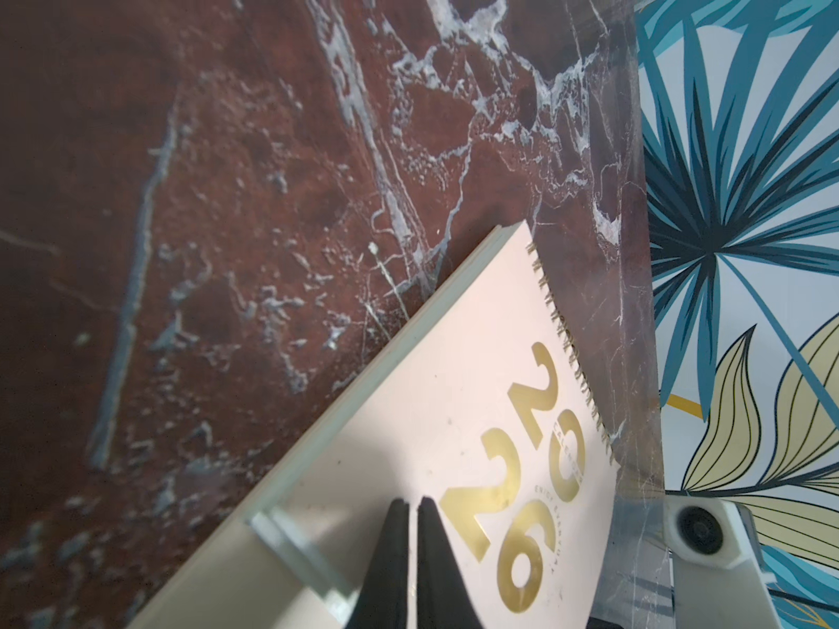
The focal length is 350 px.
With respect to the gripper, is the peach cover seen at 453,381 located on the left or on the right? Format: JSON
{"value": "right"}
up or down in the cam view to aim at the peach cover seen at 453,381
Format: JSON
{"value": "up"}
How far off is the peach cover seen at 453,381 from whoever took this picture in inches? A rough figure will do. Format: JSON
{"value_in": 5}
